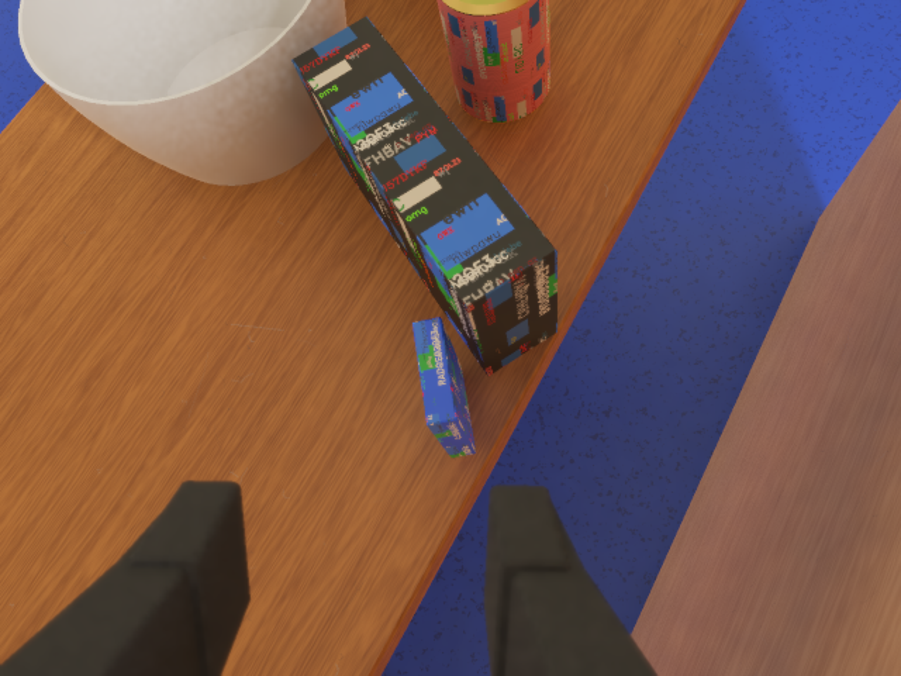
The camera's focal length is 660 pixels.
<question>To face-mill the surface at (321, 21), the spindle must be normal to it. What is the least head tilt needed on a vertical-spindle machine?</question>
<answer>86 degrees</answer>
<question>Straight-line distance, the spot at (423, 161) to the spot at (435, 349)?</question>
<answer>106 millimetres</answer>
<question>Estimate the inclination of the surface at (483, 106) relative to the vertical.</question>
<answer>0 degrees</answer>
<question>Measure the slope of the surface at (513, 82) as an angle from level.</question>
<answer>90 degrees</answer>
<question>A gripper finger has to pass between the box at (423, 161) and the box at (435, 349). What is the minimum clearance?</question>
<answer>11 millimetres</answer>
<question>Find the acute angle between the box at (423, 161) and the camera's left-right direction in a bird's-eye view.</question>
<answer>58 degrees</answer>
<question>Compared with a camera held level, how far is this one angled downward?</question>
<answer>67 degrees</answer>
